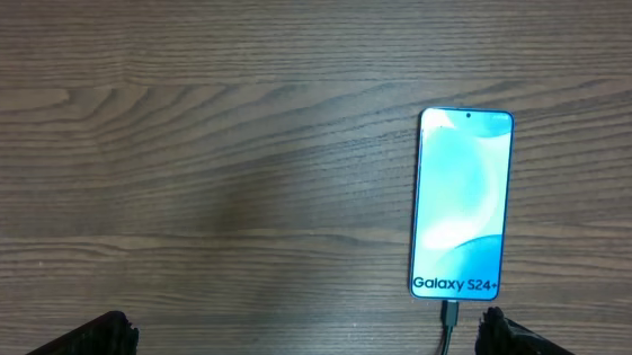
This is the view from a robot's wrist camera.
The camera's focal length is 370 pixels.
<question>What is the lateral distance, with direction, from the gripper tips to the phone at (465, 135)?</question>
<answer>Right 12.6 centimeters.</answer>
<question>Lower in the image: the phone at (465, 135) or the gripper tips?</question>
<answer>The gripper tips.</answer>
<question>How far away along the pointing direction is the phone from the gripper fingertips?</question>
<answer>Roughly 21.9 centimeters.</answer>
